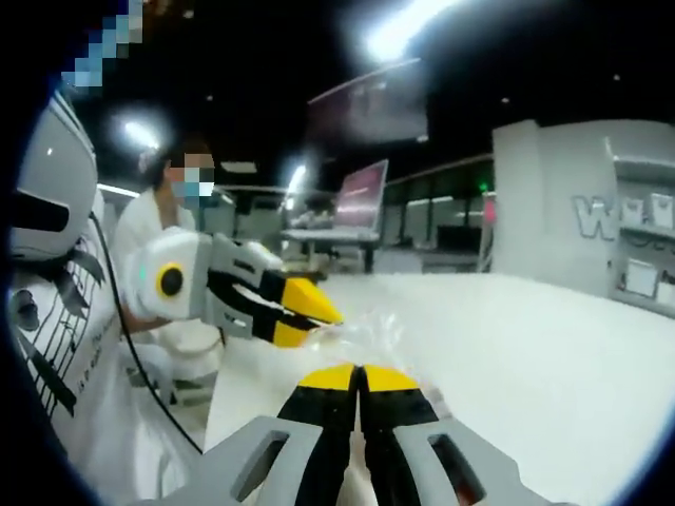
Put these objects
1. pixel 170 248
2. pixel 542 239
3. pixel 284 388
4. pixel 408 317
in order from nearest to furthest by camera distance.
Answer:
pixel 170 248 → pixel 284 388 → pixel 408 317 → pixel 542 239

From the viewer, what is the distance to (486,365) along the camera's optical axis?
0.199m

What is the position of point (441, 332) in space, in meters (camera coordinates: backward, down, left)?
(-0.298, 0.104, -0.133)

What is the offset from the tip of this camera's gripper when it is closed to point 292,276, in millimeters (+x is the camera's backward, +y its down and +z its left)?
(-44, -43, 57)

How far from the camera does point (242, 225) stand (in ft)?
12.491

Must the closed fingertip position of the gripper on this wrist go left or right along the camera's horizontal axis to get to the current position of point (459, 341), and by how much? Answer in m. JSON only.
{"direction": "right", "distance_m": 0.138}

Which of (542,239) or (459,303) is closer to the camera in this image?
(459,303)

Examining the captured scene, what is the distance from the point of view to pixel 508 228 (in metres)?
2.394

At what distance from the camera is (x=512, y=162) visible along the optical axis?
2271mm

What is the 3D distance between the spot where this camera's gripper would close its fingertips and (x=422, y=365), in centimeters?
11.8

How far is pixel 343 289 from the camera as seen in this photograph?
528 millimetres

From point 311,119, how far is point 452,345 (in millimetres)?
1040

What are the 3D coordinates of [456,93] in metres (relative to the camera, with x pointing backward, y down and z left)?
(-2.119, -2.274, -1.421)

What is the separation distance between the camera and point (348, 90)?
722 mm

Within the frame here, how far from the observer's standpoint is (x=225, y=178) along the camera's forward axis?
11.756 feet

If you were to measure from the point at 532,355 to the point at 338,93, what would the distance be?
105.9cm

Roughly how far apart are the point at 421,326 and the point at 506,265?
2890mm

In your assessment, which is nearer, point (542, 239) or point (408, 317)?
point (408, 317)

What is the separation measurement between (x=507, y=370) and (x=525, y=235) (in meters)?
2.912

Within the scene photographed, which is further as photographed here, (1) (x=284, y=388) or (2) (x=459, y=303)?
(2) (x=459, y=303)

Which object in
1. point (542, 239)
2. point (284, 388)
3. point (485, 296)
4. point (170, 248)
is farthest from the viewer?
point (542, 239)

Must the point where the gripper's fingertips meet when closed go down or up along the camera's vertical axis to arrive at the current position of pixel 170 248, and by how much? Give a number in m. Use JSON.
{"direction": "up", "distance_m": 0.066}

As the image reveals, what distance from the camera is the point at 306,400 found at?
7.3 centimetres

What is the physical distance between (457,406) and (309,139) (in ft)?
3.441

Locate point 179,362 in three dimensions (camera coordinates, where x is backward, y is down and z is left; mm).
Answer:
(-414, 265, 450)

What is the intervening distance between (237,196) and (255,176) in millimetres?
518

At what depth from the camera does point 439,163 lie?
3.717 m
